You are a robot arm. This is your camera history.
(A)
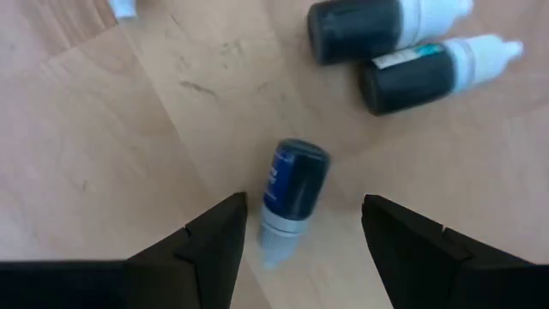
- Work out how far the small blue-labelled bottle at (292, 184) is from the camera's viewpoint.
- 9.4 centimetres or so.
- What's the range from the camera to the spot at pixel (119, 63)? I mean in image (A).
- Approximately 9.7 centimetres.
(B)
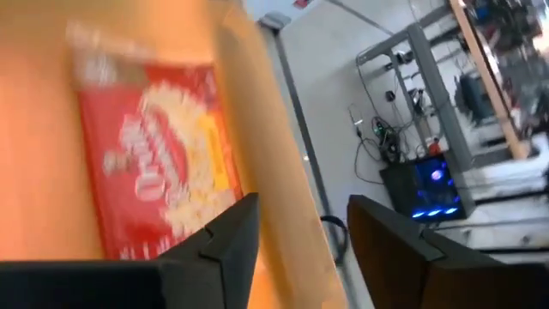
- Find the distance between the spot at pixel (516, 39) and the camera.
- Close to 222.0 centimetres.
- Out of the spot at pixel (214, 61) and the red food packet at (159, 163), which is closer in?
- The red food packet at (159, 163), by the look of it.
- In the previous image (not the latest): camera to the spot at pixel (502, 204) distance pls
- Maybe 11.9 centimetres.
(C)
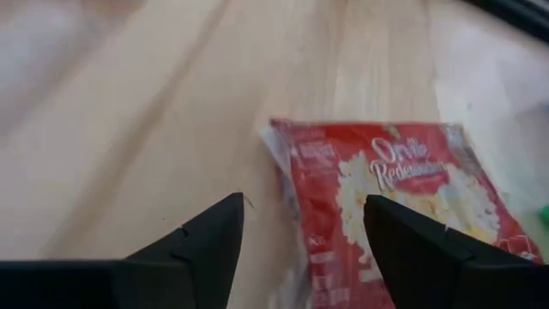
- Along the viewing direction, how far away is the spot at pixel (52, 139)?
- Its depth is about 12.2 centimetres.
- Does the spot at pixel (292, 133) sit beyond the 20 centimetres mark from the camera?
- no
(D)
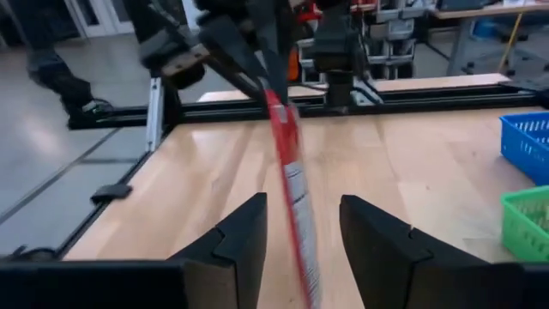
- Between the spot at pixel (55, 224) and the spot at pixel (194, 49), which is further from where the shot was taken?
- I'd go with the spot at pixel (55, 224).
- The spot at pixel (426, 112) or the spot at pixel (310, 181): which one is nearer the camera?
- The closer one is the spot at pixel (310, 181).
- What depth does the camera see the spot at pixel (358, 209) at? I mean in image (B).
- Estimated at 9.3 centimetres.
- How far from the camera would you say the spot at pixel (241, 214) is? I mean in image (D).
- Estimated at 8.4 centimetres.
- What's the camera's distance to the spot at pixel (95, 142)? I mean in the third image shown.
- 12.7 centimetres from the camera.
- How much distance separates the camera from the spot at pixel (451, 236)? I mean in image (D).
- Looks like 29.9 centimetres.
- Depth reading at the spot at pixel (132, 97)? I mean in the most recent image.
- Roughly 279.6 centimetres from the viewpoint.
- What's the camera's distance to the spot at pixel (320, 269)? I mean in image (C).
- That's 12.5 centimetres.
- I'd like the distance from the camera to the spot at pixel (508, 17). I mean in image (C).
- It's about 38.4 centimetres away.
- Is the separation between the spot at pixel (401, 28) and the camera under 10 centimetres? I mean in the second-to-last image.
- no
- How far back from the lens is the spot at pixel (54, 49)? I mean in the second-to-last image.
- 14.5 centimetres.
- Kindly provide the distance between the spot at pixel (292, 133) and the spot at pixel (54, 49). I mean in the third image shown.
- ~13.3 centimetres
